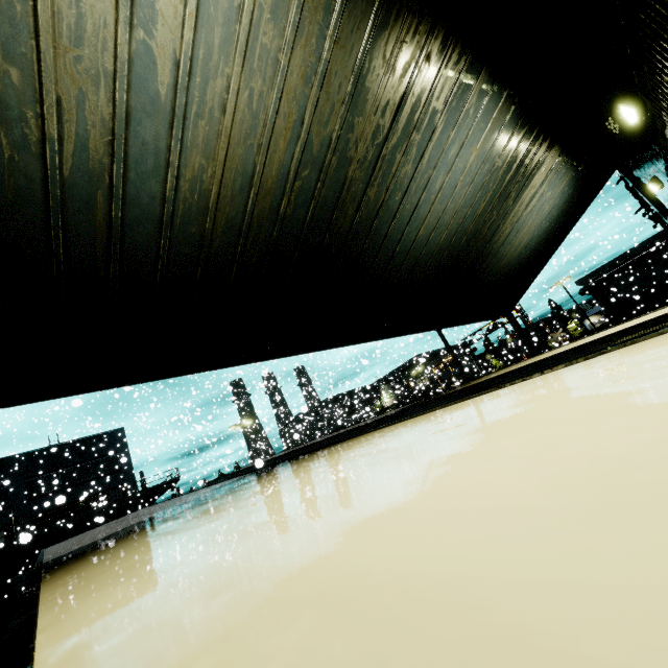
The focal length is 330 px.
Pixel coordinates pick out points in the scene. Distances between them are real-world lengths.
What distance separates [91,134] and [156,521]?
3495 mm

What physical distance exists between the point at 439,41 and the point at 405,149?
131 centimetres

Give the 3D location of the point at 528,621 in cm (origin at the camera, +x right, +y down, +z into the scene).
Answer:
(16, 23, 27)

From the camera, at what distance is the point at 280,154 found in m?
4.04

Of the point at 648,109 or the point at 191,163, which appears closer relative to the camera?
the point at 191,163

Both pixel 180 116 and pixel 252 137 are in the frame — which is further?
pixel 252 137

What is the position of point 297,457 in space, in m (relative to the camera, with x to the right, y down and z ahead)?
(-0.46, 1.59, 4.29)

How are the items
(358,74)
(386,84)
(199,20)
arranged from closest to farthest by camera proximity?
(199,20) → (358,74) → (386,84)

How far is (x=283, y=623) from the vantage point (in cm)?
42

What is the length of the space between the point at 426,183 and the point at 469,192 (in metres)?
1.57

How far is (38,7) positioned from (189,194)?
1614mm

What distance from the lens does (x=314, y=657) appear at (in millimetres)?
333

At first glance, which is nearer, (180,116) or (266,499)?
(266,499)

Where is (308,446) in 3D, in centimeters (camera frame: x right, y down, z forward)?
(-63, 278, 829)

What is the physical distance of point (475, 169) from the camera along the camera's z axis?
6.64 metres

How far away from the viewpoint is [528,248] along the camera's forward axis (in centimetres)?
1119

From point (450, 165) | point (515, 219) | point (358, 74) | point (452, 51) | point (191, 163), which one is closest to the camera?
point (191, 163)

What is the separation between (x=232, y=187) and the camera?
12.9 feet

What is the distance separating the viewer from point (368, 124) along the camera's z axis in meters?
4.54

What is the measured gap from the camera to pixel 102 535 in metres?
4.23

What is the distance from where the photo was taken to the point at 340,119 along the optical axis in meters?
4.24

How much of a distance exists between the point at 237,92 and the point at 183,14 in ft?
2.26

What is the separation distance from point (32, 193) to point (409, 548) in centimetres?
396
